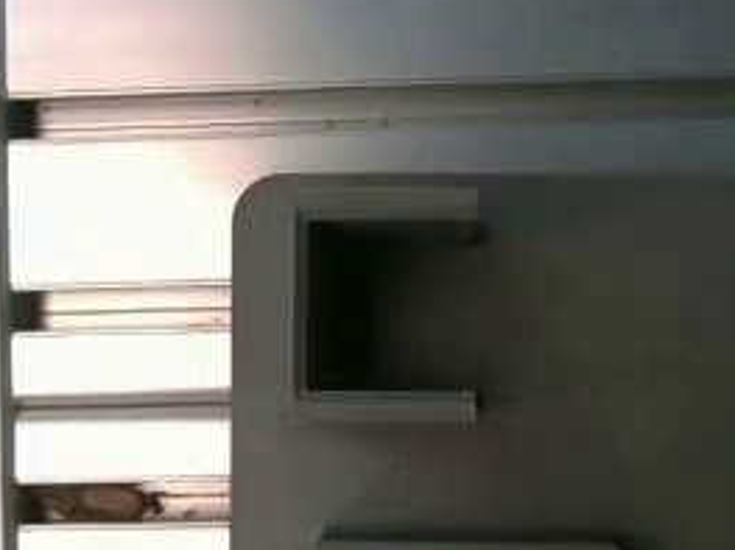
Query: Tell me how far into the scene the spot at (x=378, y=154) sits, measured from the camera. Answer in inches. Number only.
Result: 9.0
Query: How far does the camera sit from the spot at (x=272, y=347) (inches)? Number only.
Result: 8.6
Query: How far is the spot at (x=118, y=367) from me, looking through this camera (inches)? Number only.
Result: 9.0
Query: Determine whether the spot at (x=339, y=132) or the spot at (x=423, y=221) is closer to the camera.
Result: spot at (x=423, y=221)
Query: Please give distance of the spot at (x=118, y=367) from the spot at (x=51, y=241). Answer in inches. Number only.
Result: 1.2
